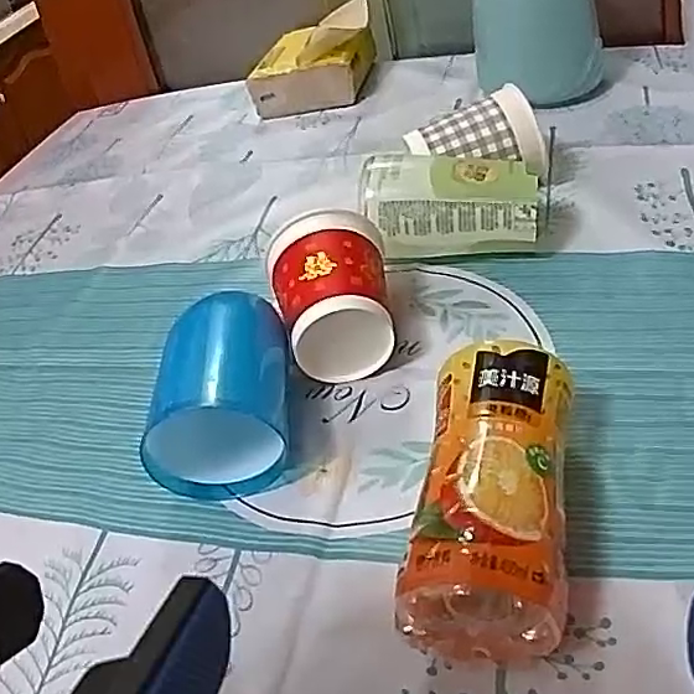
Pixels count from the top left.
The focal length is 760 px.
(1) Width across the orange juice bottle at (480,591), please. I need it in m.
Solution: I'd estimate 0.052m.
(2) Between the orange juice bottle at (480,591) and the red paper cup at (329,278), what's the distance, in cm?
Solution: About 19.8cm apart.
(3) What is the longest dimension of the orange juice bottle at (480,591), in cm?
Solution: I'd say 13.0cm.
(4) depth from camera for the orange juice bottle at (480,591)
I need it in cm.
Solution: The depth is 24.5cm.
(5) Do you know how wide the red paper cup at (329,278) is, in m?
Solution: It measures about 0.058m.
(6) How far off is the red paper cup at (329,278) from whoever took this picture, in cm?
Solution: Close to 38.2cm.
